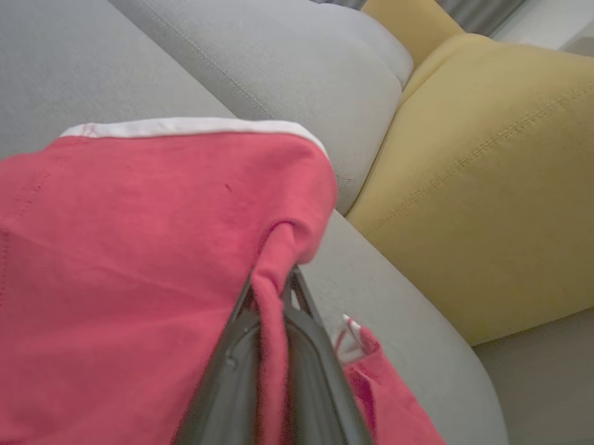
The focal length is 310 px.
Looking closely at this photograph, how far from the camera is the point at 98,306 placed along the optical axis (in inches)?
3.78

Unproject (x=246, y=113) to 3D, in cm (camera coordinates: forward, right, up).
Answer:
(50.5, -8.3, 17.7)

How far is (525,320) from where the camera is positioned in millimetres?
473

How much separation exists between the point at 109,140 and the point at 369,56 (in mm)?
1222

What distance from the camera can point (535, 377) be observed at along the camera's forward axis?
0.440 m

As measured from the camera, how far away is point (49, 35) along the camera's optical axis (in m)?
0.237

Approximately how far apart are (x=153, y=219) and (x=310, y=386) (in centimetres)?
8.6

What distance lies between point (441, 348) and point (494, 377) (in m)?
0.227

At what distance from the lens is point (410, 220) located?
1.528 ft

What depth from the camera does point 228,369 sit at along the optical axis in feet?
0.198

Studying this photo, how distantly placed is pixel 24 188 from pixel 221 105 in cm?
28.7

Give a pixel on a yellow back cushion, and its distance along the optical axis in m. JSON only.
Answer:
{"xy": [503, 173], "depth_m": 0.390}

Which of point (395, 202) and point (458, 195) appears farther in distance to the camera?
point (395, 202)

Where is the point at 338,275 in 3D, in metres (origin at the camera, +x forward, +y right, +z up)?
(0.290, 0.039, -0.051)

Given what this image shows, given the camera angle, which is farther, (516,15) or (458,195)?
(516,15)

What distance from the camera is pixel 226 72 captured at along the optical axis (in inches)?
19.59

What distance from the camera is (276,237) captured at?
9.5cm

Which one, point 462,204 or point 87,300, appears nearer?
point 87,300
